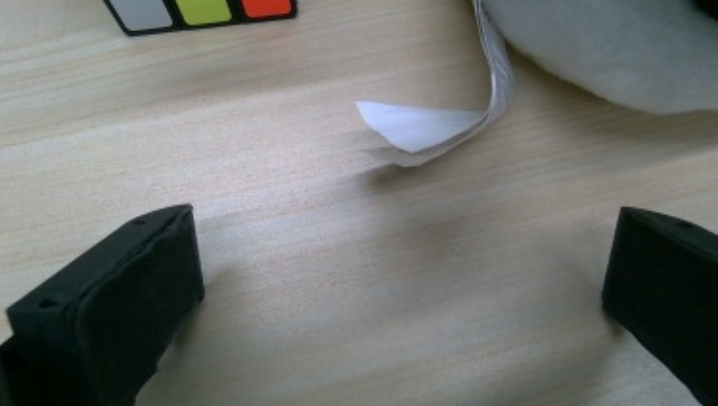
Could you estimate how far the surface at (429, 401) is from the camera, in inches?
about 3.4 in

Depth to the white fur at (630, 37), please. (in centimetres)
about 7.9 cm

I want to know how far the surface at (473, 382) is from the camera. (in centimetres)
about 8.9 cm

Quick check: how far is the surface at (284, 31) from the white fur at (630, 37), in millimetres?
about 97 mm

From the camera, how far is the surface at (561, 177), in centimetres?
about 11.0 cm

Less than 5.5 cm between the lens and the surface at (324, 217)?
no

